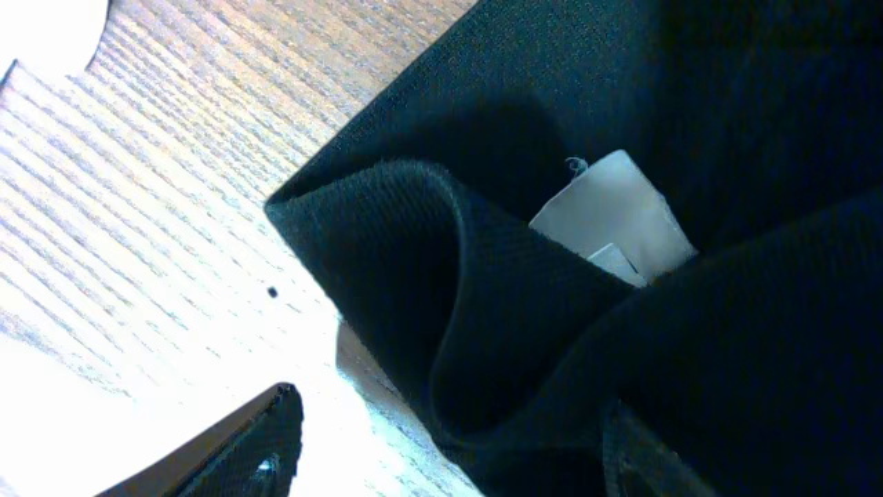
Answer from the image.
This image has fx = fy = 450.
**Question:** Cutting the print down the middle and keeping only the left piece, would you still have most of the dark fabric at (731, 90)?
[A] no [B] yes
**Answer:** [A]

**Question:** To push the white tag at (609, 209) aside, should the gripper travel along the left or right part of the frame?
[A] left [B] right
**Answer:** [B]

